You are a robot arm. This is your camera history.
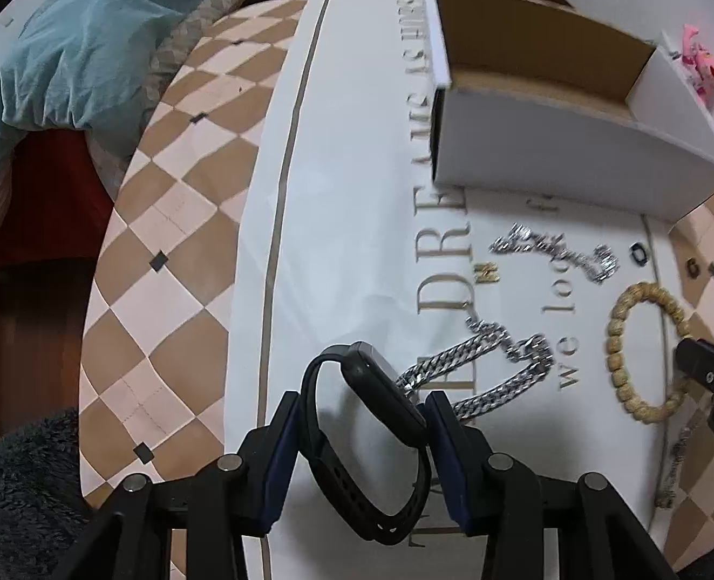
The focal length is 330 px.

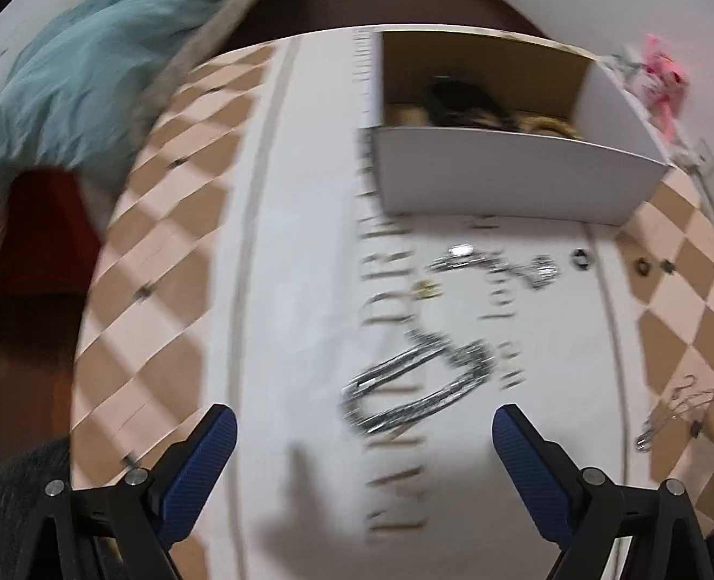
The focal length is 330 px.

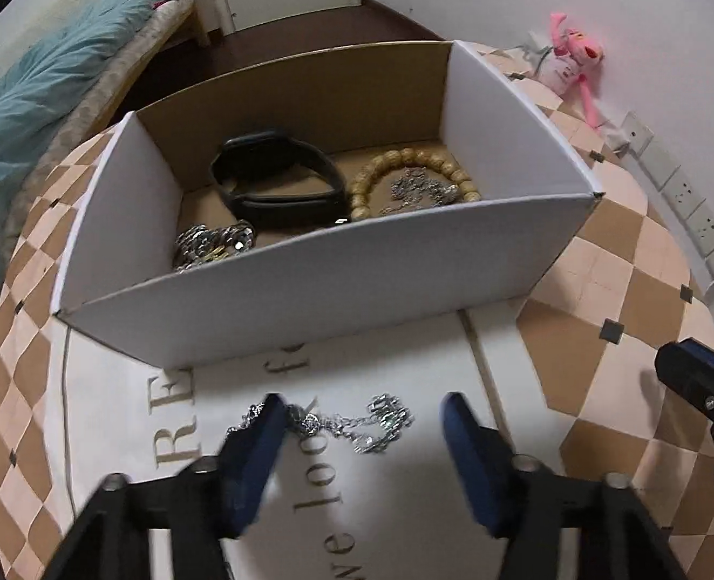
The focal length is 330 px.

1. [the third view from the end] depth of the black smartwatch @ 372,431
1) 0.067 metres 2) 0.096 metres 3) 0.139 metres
3
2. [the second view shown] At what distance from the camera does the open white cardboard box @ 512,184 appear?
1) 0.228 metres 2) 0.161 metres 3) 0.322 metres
2
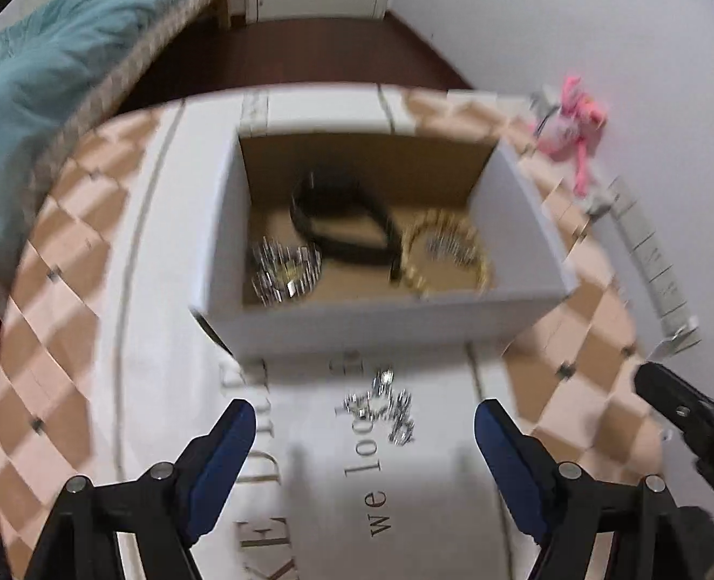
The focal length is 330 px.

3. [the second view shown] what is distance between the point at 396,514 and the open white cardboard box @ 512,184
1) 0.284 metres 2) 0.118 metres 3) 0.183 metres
3
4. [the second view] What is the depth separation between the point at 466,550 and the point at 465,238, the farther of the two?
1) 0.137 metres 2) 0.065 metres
2
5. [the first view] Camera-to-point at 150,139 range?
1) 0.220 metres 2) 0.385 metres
1
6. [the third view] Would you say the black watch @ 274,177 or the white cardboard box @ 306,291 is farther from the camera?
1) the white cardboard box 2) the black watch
2
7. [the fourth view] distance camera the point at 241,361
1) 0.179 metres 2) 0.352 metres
1
